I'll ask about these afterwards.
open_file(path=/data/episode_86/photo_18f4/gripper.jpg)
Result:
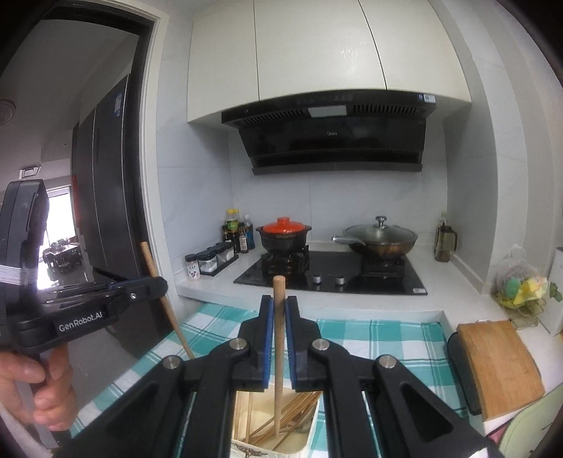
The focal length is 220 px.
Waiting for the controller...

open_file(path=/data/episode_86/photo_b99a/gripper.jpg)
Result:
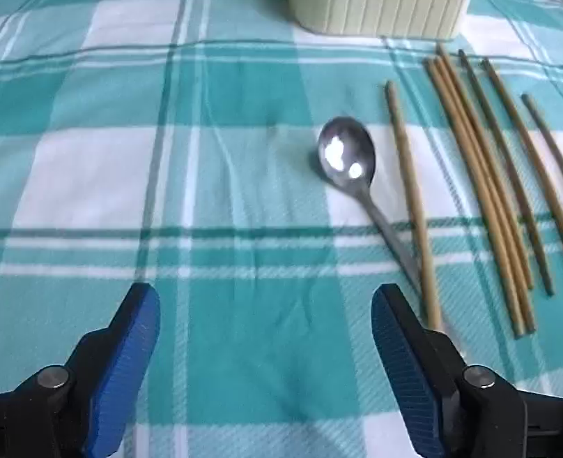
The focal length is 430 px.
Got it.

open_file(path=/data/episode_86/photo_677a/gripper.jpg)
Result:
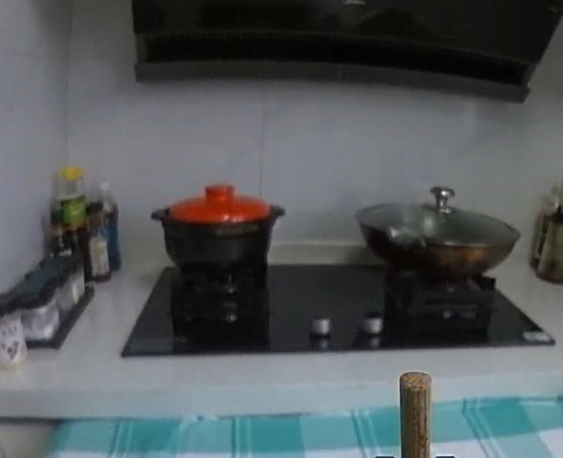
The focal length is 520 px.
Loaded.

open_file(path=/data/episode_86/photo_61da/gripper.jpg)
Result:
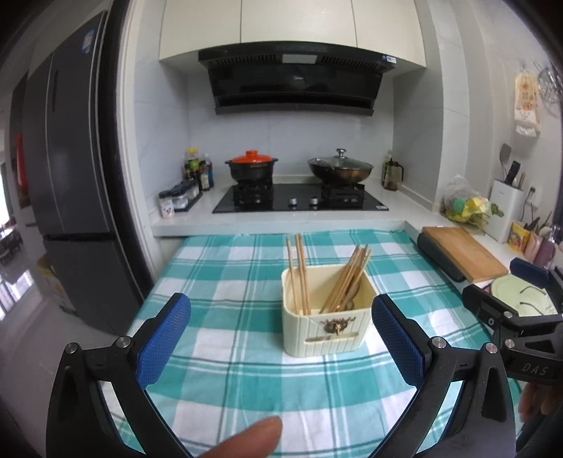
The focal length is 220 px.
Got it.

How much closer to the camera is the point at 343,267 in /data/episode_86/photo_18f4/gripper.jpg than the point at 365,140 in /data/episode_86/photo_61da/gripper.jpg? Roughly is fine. 249mm
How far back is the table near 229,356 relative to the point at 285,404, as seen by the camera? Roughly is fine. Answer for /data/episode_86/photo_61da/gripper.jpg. around 88mm
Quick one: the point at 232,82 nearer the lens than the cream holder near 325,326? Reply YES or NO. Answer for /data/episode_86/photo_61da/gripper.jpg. NO
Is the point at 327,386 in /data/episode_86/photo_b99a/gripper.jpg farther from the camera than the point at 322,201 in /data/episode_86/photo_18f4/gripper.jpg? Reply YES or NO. NO
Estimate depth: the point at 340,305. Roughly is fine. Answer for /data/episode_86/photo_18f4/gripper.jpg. around 647mm
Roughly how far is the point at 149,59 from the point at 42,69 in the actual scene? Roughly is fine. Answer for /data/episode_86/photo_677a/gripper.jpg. around 231mm
